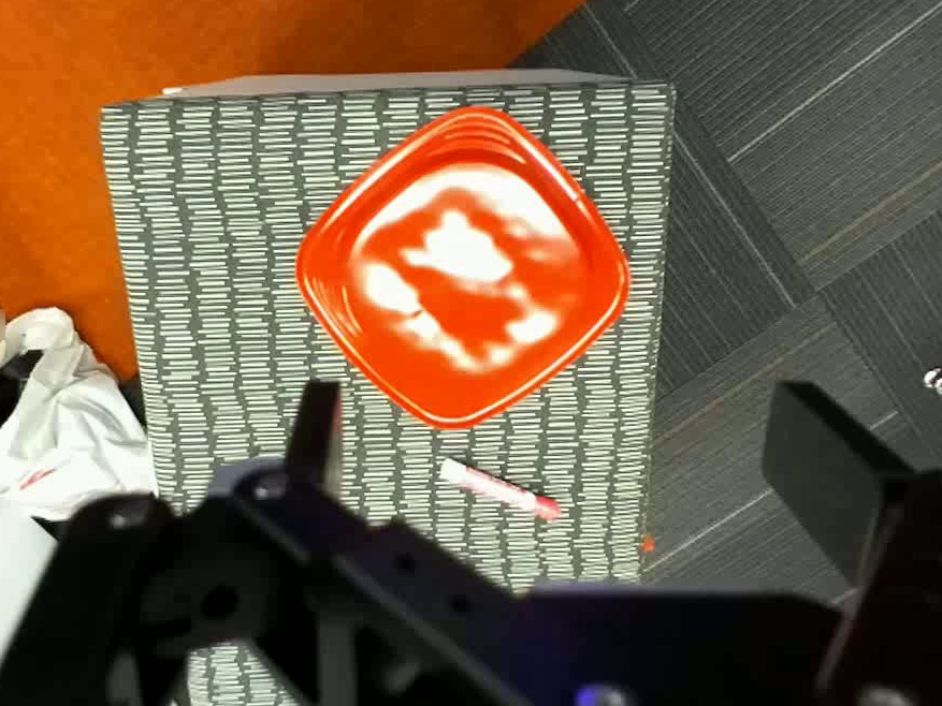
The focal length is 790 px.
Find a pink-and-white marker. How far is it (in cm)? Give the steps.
Position in the image: (471, 479)
Edges: (440, 466), (559, 515)
Span in the image = sqrt((559 - 440)^2 + (515 - 466)^2) = 129 px
Physical span: about 13.1 cm
Depth = focal length * physical span / span in the image = 790 * 13.1 / 129 = 80.2 cm
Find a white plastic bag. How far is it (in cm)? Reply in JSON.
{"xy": [66, 455], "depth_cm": 118.5}
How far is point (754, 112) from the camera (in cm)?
121.8
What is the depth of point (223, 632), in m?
0.12
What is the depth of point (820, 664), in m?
0.08
